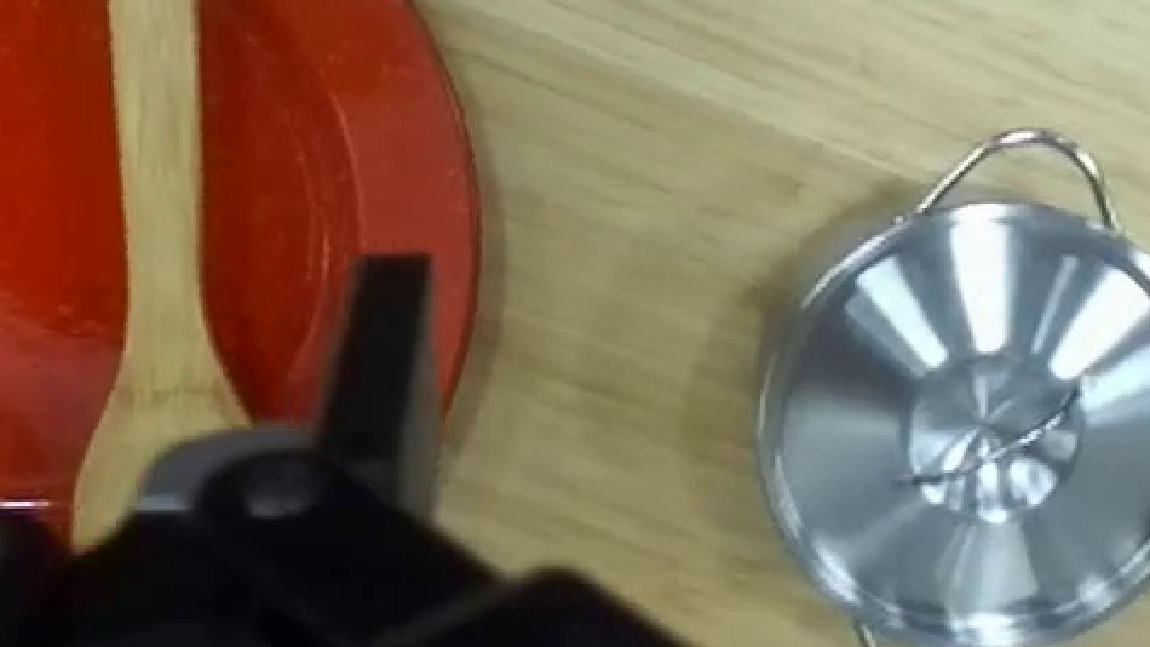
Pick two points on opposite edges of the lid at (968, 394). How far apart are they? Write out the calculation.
Actual span ≈ 12.0 cm
Endpoints: (867, 243), (1114, 611)
Apparent span = √((1114 − 867)² + (611 − 243)²) = 443 px
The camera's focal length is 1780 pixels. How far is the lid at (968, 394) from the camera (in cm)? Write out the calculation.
Distance = focal length × actual span ÷ apparent span = 1780 × 12.0 ÷ 443 = 48.2 cm
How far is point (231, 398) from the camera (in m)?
0.479
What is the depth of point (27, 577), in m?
0.106
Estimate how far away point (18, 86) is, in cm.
49.6
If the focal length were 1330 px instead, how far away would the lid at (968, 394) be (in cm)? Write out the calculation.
Distance = focal length × actual span ÷ apparent span = 1330 × 12.0 ÷ 443 = 36.0 cm
